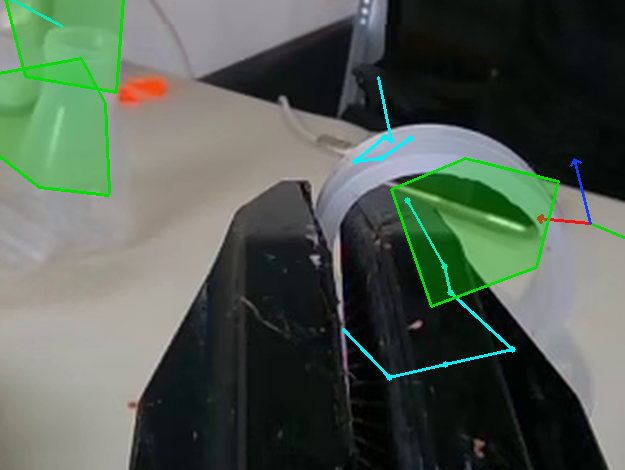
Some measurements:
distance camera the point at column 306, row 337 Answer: 7 cm
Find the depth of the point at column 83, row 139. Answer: 53 cm
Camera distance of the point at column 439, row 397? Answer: 7 cm
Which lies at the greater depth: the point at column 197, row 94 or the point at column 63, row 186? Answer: The point at column 197, row 94
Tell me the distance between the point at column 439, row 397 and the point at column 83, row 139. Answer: 49 cm
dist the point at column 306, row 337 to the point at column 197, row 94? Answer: 78 cm
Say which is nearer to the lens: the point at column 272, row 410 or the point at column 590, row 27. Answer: The point at column 272, row 410
